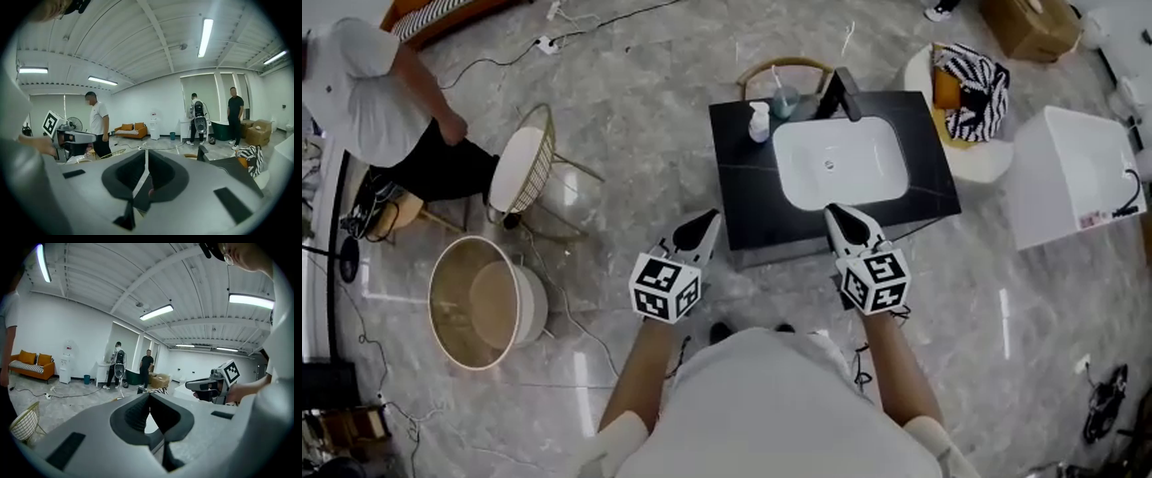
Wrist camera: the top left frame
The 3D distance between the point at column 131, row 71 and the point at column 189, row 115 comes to 9.3 feet.
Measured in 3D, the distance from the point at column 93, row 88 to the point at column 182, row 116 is 14.9 feet.
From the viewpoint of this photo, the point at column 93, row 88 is 9.8 feet away.
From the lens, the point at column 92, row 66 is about 4.8 feet away.
